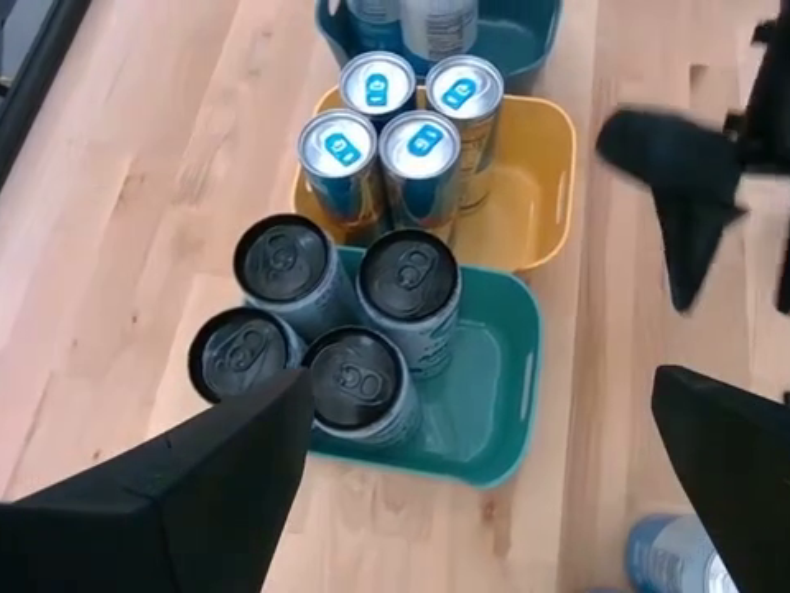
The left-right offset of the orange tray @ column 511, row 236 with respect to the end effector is 5.2 cm to the right.
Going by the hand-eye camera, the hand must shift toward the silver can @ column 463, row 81 up.
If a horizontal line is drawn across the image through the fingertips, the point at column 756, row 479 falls below it.
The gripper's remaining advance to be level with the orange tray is 35.7 cm.
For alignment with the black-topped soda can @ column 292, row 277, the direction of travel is left.
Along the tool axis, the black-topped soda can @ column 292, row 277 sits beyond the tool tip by 17.9 cm.
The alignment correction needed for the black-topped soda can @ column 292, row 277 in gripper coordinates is 8.9 cm to the left and 3.1 cm down.
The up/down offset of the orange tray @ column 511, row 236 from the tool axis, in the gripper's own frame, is 5.0 cm down.
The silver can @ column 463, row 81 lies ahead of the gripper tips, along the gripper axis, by 28.6 cm.
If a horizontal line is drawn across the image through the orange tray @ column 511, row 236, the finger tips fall below it.
